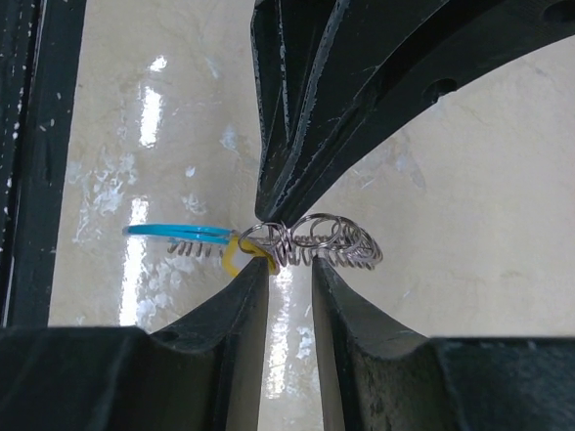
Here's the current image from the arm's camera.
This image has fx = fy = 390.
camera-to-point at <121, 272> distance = 34 cm.
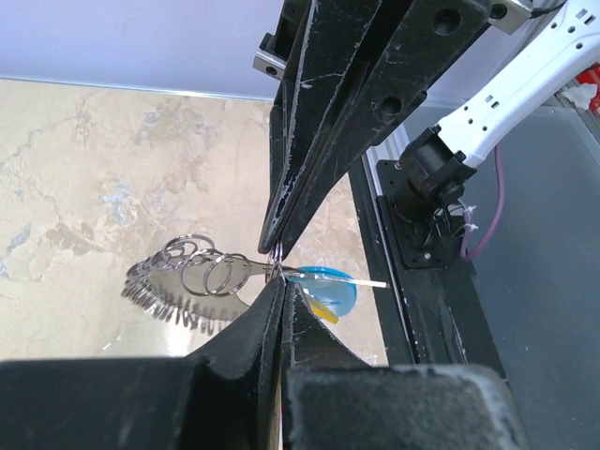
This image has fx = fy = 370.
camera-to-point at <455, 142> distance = 44 cm.
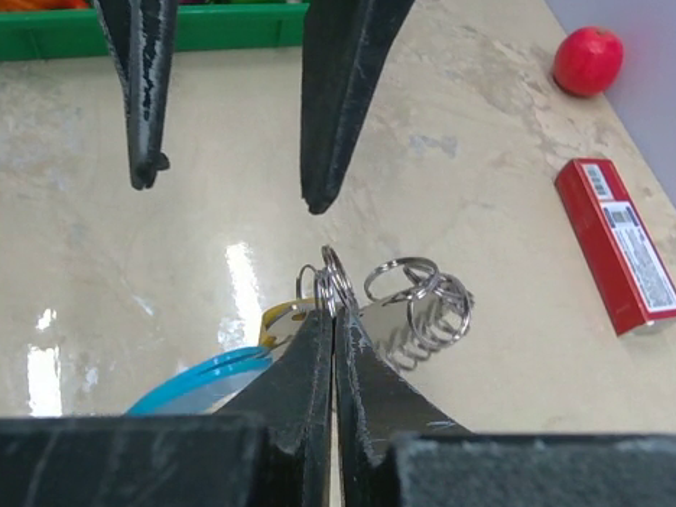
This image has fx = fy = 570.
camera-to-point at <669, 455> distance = 3 cm.
